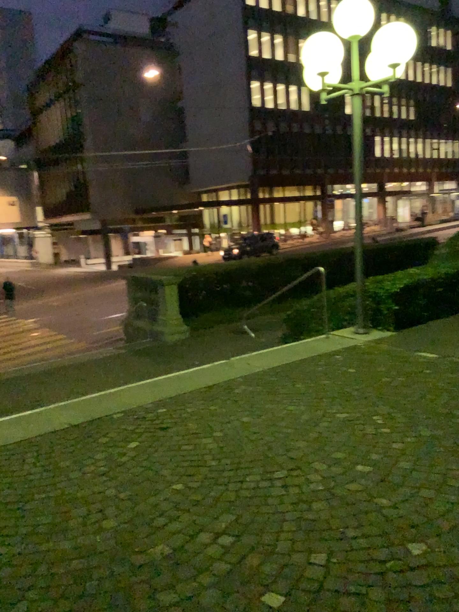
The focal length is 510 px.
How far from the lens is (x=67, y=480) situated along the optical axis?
3377 millimetres

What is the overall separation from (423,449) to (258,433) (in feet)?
3.91

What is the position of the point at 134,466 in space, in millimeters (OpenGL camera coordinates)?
(-652, -1150, -3514)

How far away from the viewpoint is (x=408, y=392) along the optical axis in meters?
4.57

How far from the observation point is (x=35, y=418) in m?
4.59

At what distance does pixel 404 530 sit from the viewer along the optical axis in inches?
102

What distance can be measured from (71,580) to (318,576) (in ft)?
3.72

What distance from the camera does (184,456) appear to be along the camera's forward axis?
3.60 m

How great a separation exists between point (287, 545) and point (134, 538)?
799mm

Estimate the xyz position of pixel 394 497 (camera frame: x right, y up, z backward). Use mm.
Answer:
(941, -1123, -2893)

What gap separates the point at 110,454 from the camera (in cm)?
374

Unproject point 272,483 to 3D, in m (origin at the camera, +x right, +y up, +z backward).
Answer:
(0.27, -1.13, -3.15)

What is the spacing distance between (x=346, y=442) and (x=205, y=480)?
108cm

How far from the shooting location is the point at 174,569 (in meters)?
2.40

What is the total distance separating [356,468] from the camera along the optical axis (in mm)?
3254

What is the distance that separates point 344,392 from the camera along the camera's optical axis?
15.5 feet
